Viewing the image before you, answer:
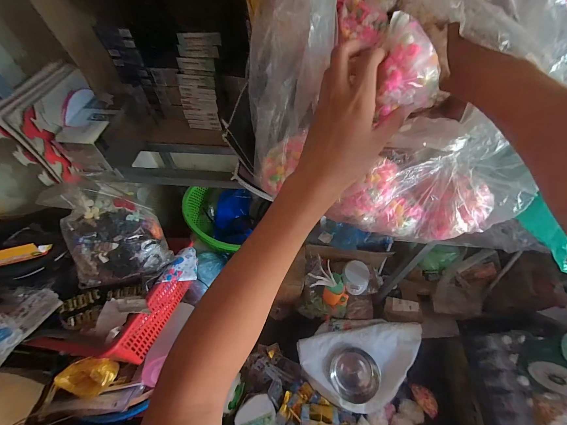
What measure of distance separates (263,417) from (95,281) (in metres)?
0.88

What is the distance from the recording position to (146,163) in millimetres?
1259

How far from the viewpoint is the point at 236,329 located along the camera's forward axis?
0.24 m

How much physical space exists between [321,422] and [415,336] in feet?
1.77

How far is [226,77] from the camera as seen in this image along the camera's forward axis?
26.24 inches

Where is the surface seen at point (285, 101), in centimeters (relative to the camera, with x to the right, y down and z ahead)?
(0.4, -19.3, 42.2)

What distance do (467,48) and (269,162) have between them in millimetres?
282

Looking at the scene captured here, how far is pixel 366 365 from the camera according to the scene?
101.9 cm

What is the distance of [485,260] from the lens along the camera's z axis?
1.24 meters

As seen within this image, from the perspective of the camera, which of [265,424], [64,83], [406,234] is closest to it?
[406,234]

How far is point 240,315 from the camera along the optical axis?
24.3 centimetres

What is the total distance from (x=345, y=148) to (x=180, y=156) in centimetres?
106.4

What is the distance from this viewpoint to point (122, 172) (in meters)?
0.59

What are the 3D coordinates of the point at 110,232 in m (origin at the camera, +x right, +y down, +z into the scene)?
(-0.443, 0.051, 0.620)

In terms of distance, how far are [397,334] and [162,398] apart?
3.712 ft

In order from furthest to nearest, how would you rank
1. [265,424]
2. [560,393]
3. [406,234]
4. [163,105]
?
[265,424], [560,393], [163,105], [406,234]

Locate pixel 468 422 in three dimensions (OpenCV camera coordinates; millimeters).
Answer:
(803, 915, 1055)

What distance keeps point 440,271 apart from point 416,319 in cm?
26.9

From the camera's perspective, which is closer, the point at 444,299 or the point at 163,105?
the point at 163,105

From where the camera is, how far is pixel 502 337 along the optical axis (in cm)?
96.7

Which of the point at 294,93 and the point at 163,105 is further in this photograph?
the point at 163,105

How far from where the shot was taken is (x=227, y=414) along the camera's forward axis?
103.1 centimetres

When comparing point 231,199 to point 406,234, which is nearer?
point 406,234
